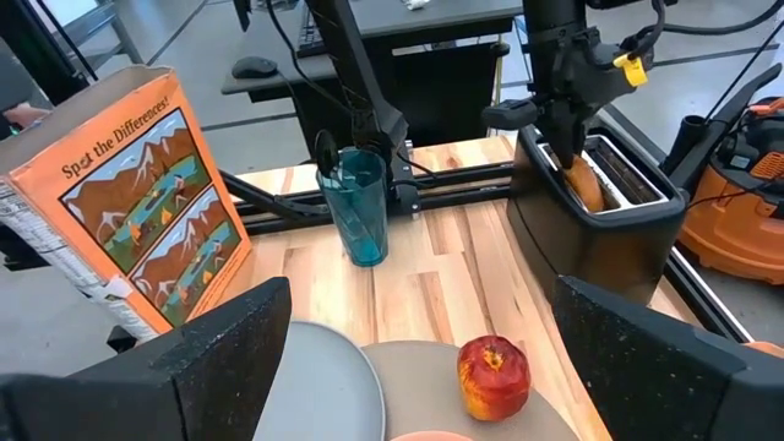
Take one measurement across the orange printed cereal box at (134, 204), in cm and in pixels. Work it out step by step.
Actual size ≈ 21.5 cm
Edge pixels: (39, 253), (214, 165)
Size in pixels = √((214 - 39)² + (253 - 165)²) = 196 px
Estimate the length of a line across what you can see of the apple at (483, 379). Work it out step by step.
Actual size ≈ 6.7 cm
Edge pixels: (459, 385), (528, 371)
Size in pixels = √((528 - 459)² + (385 - 371)²) = 70 px
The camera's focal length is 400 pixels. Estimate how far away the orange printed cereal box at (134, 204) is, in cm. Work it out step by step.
Depth = focal length · actual size / size in pixels = 400 · 21.5 / 196 = 43.9 cm
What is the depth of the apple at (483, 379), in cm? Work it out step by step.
Depth = focal length · actual size / size in pixels = 400 · 6.7 / 70 = 38.3 cm
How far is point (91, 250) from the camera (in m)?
0.393
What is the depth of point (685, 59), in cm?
272.4
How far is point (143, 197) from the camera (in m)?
0.442
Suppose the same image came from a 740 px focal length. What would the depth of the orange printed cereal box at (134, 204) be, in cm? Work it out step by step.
Depth = focal length · actual size / size in pixels = 740 · 21.5 / 196 = 81.2 cm
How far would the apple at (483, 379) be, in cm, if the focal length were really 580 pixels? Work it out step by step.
Depth = focal length · actual size / size in pixels = 580 · 6.7 / 70 = 55.5 cm
